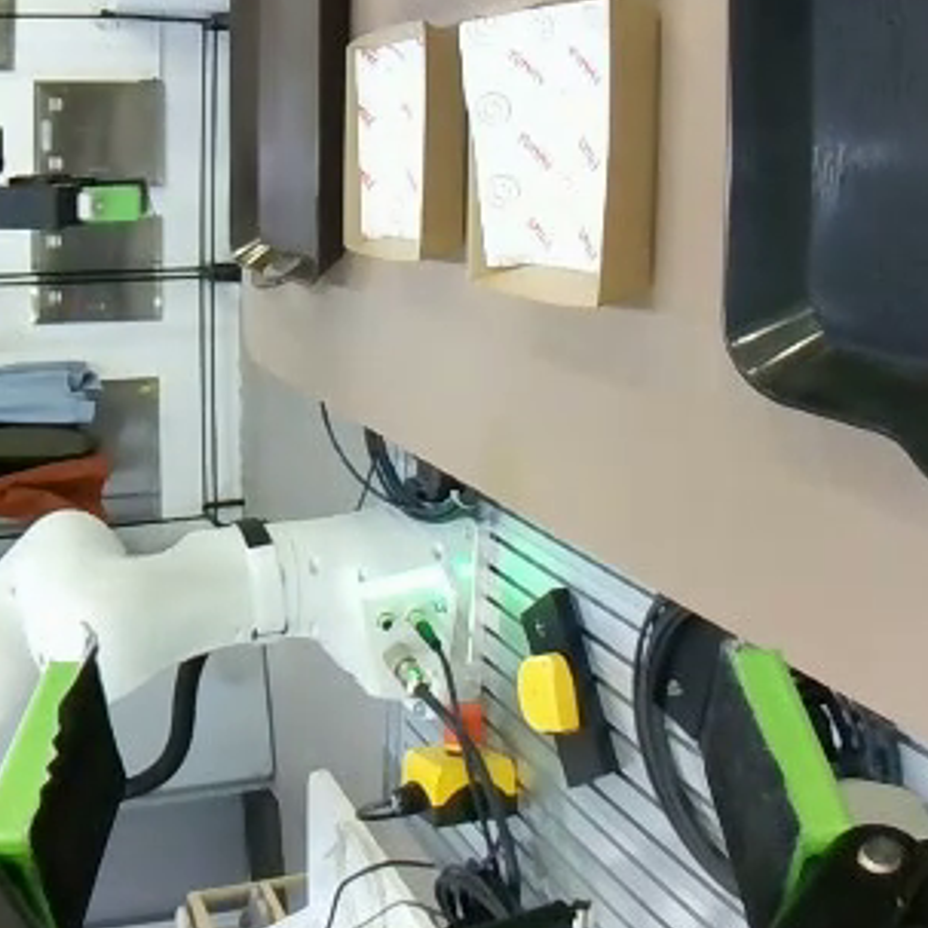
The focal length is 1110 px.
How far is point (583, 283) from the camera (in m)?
0.499
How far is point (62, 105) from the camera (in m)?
3.826
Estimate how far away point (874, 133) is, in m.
0.347
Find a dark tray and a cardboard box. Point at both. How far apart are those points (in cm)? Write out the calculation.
Dark tray: pixel (292, 173), depth ≈ 91.9 cm
Cardboard box: pixel (405, 65), depth ≈ 67.9 cm
Difference in the image plane ≈ 9.7 cm
Depth difference = 91.9 − 67.9 = 24.0 cm
Distance = √(difference in the image plane² + depth difference²) = √(9.7² + 24.0²) = 25.9 cm
